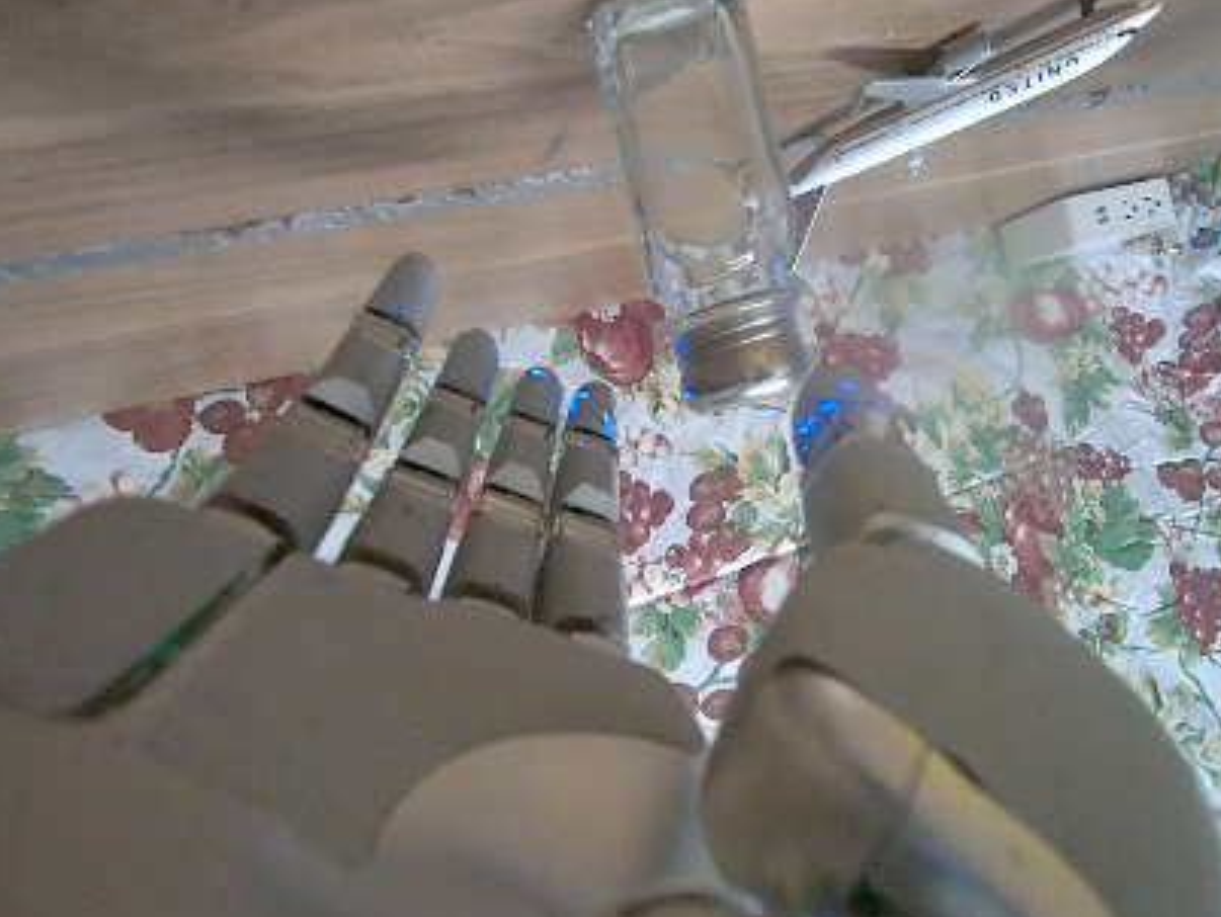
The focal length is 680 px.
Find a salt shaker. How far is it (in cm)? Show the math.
Location: (697, 180)
Edges: (632, 204), (785, 168)
Size in pixels = sqrt((785 - 632)**2 + (204 - 168)**2) = 157 px
Physical size ~ 3.8 cm
Distance from the camera = focal length * physical size / size in pixels = 680 * 3.8 / 157 = 16.5 cm
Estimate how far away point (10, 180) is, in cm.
17.4
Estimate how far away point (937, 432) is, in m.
0.619
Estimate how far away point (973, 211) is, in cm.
57.7
